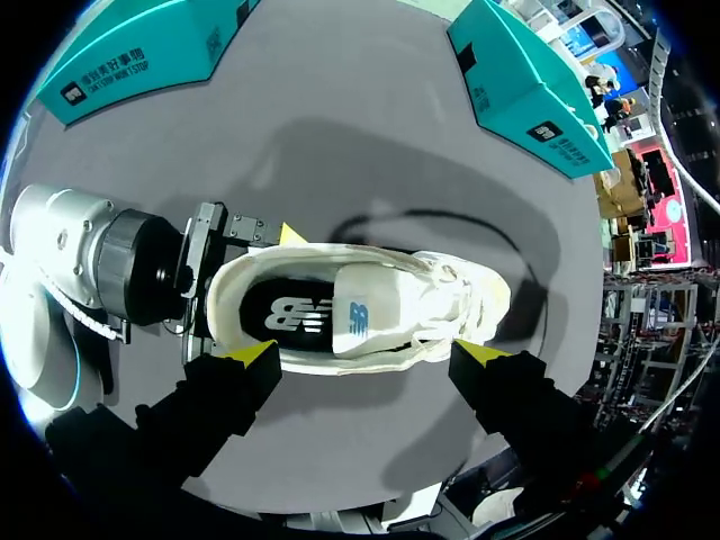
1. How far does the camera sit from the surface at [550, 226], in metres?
about 0.355 metres
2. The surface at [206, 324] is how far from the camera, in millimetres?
about 155 millimetres
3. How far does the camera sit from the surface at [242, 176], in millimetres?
about 209 millimetres
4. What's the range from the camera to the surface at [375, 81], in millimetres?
about 259 millimetres
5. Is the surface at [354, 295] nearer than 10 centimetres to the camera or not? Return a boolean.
false
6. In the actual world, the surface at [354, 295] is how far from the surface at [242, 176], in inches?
about 6.6 inches
